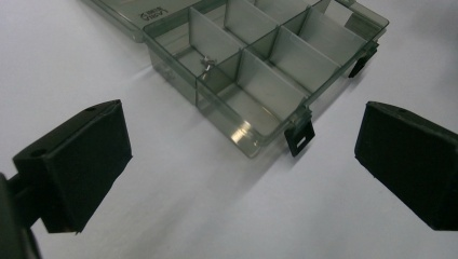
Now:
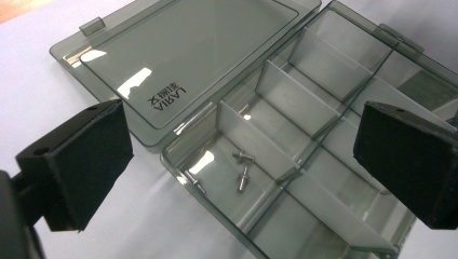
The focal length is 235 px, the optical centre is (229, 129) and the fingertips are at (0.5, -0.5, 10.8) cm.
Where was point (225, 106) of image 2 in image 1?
[193, 11]
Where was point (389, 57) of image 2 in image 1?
[329, 4]
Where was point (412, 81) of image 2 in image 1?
[348, 24]
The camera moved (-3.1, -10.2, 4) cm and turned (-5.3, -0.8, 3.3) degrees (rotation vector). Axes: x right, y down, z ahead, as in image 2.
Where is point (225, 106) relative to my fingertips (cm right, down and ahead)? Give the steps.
Same point in image 1: (193, 11)
Lens distortion: small
Corrected for the turn = (193, 11) rotated by (5.3, 0.8, -3.3) degrees = (187, -15)
Disparity in y = -15 − 106 = -121 px
Pixels from centre = -15 − 129 = -144 px
Depth = (focal length × move down − pixels from centre × move ahead) ÷ disparity = (235 × (-10.2) − (-144) × 4) ÷ (-121) = (-2397 − (-576)) ÷ (-121) = -1821 ÷ (-121) = 15.0 cm
Right of the camera = (x − centre x) × depth ÷ focal length = (225 − 229) × 15.0 ÷ 235 = -0.3 cm
Down from the camera = (y − centre y) × depth ÷ focal length = (106 − 129) × 15.0 ÷ 235 = -1.5 cm
From the fingertips = (right, down, depth) − fingertips = (-0.3, -1.5, 15.0) − (0.5, -0.5, 10.8) = (-0.8, -1.0, 4.2) cm
Between the fingers? no
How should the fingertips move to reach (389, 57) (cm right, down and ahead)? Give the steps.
Same point in image 1: (329, 4)
Lens distortion: small
Corrected for the turn = (329, 4) rotated by (5.3, 0.8, -3.3) degrees = (330, -32)
Disparity in y = -32 − 57 = -89 px
Pixels from centre = -32 − 129 = -161 px
Depth = (focal length × move down − pixels from centre × move ahead) ÷ disparity = (235 × (-10.2) − (-161) × 4) ÷ (-89) = (-2397 − (-644)) ÷ (-89) = -1753 ÷ (-89) = 19.7 cm
Right of the camera ≈ 13.6 cm
Down from the camera ≈ -6.1 cm
From the fingertips = (right, down, depth) − fingertips = (13.6, -6.1, 19.7) − (0.5, -0.5, 10.8) = (13.1, -5.6, 8.9) cm
Between the fingers? no
